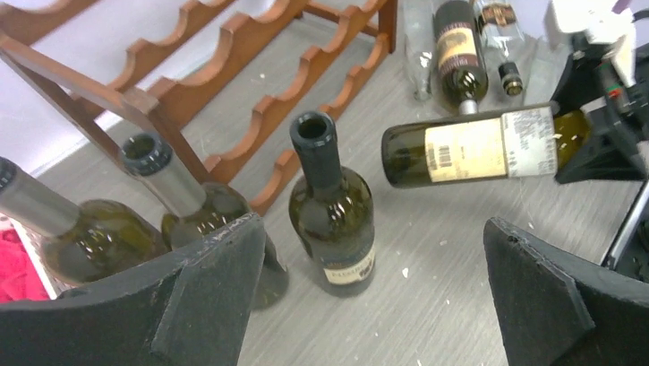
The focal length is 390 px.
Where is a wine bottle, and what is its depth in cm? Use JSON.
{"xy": [515, 143], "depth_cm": 37.3}
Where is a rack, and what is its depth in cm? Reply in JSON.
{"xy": [162, 107], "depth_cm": 30.0}
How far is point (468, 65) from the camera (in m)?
0.586
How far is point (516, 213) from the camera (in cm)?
53.7
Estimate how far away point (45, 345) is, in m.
0.053
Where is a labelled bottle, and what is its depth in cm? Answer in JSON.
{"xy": [462, 73], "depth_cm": 58.7}
